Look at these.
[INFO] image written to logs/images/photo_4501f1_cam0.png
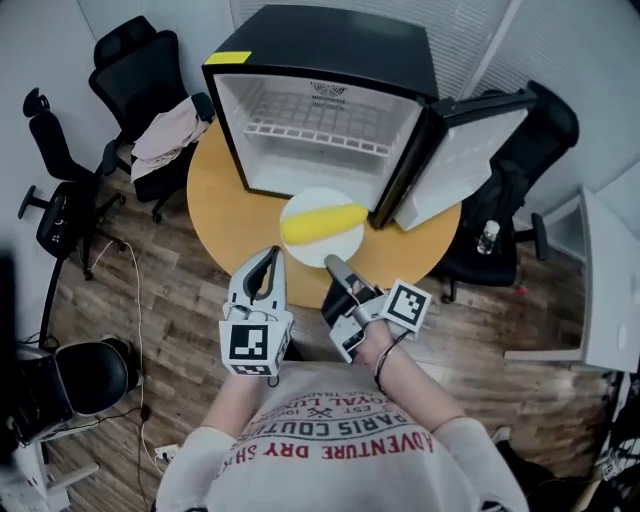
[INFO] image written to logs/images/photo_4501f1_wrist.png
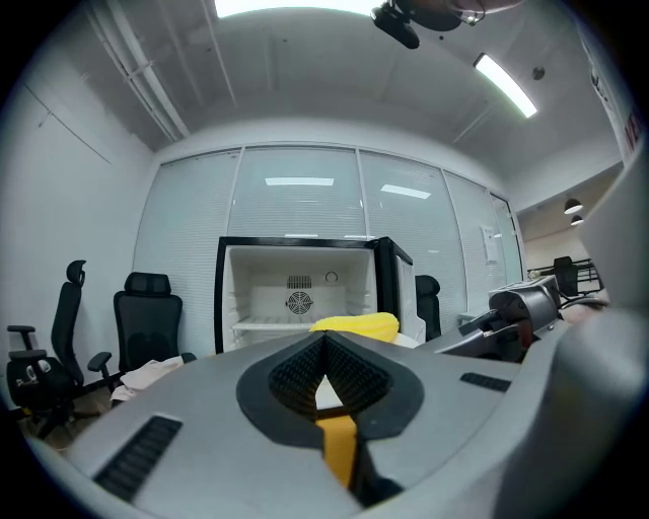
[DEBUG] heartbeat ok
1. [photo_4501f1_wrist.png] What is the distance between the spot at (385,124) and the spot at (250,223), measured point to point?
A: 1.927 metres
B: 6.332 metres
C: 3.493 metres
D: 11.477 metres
A
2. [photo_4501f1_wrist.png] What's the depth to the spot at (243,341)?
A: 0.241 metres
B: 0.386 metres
B
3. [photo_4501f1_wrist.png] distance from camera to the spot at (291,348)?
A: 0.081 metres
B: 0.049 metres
A
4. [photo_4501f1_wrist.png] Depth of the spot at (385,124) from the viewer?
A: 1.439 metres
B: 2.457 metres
A
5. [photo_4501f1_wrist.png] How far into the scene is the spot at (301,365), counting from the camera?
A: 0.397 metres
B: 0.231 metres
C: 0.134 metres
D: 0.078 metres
D
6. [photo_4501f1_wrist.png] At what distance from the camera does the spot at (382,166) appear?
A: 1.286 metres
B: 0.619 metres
A
